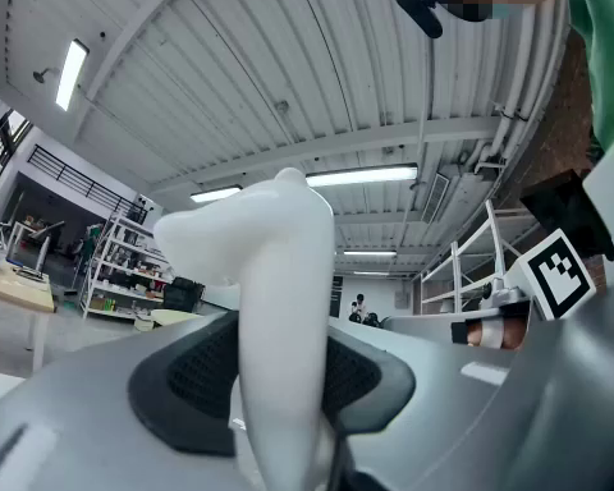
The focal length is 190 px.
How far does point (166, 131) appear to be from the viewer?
179.9 centimetres

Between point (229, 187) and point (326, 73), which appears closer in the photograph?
point (326, 73)

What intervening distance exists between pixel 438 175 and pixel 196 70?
2828 millimetres

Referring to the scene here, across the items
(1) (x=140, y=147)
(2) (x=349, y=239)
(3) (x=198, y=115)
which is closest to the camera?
(3) (x=198, y=115)

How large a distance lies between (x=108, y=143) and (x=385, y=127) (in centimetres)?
413.4

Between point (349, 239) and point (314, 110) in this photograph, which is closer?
point (314, 110)

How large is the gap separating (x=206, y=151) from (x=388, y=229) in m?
3.834

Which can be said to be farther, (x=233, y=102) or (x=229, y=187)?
(x=229, y=187)

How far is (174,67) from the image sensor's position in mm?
1029

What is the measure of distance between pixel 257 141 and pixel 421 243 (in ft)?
15.406

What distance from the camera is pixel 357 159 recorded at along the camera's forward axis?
2.251m

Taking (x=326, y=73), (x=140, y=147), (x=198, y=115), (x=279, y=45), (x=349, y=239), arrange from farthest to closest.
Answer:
(x=349, y=239)
(x=140, y=147)
(x=198, y=115)
(x=326, y=73)
(x=279, y=45)

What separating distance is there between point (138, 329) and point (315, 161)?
3.992m

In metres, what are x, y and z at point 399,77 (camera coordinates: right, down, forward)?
(0.850, -1.348, 1.225)

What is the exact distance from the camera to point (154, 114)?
4.969 ft

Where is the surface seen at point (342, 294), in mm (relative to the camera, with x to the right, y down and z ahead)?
(1344, 1861, 7368)

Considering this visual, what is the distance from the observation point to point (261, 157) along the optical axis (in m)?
2.173

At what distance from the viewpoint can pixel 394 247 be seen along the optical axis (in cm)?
526.0

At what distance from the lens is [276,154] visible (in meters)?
2.102

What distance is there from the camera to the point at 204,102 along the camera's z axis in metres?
1.469

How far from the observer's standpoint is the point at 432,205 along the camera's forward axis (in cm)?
262.3

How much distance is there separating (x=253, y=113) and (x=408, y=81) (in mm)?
1501

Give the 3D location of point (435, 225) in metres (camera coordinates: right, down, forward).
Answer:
(2.704, -0.350, 3.806)
